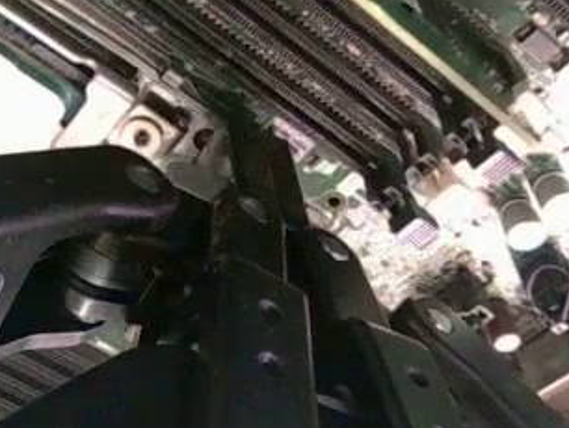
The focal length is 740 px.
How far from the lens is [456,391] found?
0.364 feet

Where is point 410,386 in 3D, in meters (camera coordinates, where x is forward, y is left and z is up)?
(0.091, -0.015, -0.021)

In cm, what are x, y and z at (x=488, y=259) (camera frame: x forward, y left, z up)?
(18.2, -4.8, -1.1)

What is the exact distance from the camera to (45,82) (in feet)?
0.47

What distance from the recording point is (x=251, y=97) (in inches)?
6.20

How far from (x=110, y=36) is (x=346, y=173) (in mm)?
60

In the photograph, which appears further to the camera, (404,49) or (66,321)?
(404,49)

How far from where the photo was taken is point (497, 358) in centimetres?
11.7

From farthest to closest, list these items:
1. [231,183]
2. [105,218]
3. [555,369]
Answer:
[555,369], [231,183], [105,218]

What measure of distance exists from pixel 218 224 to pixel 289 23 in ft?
0.15

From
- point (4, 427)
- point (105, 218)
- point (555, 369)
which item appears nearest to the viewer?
point (4, 427)

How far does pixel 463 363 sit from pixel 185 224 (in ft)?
0.15

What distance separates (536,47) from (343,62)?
0.121ft

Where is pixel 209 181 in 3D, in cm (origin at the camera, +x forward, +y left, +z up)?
(13.9, 1.4, 0.6)

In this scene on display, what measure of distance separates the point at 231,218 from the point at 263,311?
3.0 cm

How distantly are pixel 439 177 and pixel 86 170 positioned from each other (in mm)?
72

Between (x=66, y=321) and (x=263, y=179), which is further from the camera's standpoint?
(x=263, y=179)

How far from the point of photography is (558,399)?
0.19 meters

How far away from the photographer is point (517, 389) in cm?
11.2

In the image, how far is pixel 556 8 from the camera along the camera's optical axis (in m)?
0.14

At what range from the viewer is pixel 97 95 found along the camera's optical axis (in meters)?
0.14

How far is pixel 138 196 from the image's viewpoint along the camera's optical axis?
0.357 feet

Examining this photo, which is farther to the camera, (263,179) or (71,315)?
(263,179)
